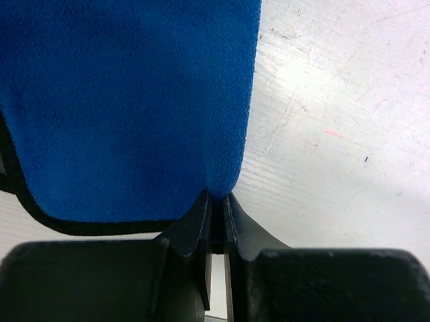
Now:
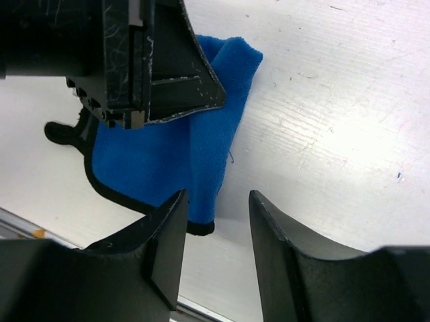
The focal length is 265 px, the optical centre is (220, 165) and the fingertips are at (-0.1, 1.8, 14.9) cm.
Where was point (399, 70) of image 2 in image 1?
[388, 35]
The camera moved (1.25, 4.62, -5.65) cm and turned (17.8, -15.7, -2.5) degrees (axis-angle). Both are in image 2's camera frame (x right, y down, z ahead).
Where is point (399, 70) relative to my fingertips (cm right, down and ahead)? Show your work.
In image 1: (388, 35)
Lens distortion: small
Corrected for the turn = (388, 35) rotated by (-17.8, 15.7, 2.5) degrees = (492, 118)
Disparity in x = 492 − 399 = 93 px
Pixels from centre = 492 − 220 = 272 px
Depth = (focal length × move right − pixels from centre × move ahead) / disparity = (265 × 1.25 − 272 × (-5.65)) / 93 = (331.25 − (-1536.8)) / 93 = 1868.05 / 93 = 20.1 cm
Right of the camera ≈ 13.8 cm
Down from the camera ≈ -7.3 cm
From the fingertips = (right, down, depth) − fingertips = (13.8, -7.3, 20.1) − (-0.1, 1.8, 14.9) = (13.9, -9.1, 5.2) cm
Between the fingers? no
